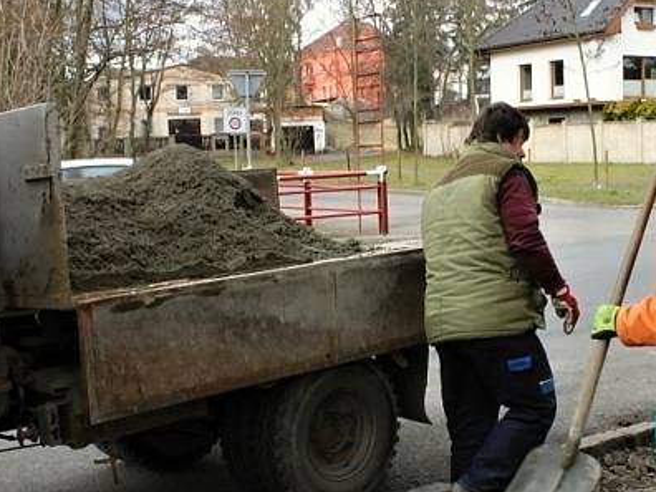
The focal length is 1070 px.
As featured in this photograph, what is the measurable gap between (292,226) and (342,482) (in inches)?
52.2

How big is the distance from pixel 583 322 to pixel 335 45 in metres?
47.2

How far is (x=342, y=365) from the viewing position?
4637mm

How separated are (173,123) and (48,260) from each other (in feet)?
253

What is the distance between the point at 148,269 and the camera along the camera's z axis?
442 centimetres

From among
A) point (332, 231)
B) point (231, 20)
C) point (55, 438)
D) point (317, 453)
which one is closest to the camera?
point (55, 438)

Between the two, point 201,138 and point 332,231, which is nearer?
point 332,231

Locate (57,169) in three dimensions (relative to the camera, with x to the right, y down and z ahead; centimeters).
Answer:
(-91, -25, 365)

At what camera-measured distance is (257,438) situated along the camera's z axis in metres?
4.47

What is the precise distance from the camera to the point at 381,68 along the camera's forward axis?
55.1 meters

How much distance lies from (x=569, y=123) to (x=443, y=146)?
355 inches

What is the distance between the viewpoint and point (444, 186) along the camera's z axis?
4573 mm

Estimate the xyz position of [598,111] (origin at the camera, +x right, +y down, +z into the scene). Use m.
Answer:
(13.23, -6.56, 51.66)

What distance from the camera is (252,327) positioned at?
421cm

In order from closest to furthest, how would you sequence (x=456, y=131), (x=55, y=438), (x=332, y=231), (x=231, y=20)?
(x=55, y=438), (x=332, y=231), (x=231, y=20), (x=456, y=131)

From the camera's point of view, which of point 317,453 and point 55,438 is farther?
point 317,453

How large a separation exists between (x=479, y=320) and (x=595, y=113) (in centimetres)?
4909

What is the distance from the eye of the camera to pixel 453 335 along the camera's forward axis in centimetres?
441

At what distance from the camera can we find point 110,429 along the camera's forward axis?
399cm

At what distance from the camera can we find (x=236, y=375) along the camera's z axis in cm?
416

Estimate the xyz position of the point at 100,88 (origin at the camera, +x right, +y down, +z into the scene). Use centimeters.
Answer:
(-644, -446, 3085)

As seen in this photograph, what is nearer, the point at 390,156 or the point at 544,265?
the point at 544,265

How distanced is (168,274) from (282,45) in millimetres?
42912
